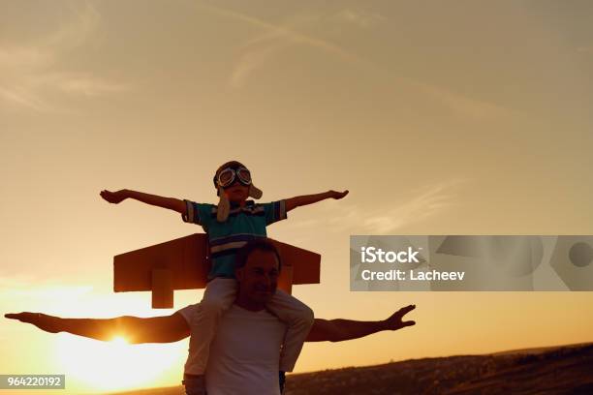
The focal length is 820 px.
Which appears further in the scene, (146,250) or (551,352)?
(551,352)

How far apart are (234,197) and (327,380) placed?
1828 cm

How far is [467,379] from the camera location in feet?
86.0

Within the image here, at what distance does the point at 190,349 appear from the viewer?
648 centimetres

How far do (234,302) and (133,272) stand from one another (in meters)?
1.54

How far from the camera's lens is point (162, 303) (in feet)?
25.3

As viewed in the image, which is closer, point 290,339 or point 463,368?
point 290,339

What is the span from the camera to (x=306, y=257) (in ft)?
27.8

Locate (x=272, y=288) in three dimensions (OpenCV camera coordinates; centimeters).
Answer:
(-19, 72, 638)

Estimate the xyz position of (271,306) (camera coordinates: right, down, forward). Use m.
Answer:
(-0.20, 0.88, 6.60)

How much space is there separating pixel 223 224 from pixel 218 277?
65 centimetres

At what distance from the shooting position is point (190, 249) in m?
7.77

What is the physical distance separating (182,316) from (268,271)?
849 mm

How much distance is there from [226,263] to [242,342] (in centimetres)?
104

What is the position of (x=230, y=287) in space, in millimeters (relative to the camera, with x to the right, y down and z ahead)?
(-539, 728, 6625)

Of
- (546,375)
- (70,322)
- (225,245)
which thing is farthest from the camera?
(546,375)

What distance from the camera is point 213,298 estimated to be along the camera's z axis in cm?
645

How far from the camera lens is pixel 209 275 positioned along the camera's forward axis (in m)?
7.50

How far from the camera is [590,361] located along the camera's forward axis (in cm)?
2689

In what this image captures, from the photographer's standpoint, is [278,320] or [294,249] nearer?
[278,320]

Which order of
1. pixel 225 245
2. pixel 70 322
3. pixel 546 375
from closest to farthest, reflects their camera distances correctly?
pixel 70 322 → pixel 225 245 → pixel 546 375

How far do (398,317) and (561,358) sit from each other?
22355 mm

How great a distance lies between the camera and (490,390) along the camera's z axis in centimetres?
2556
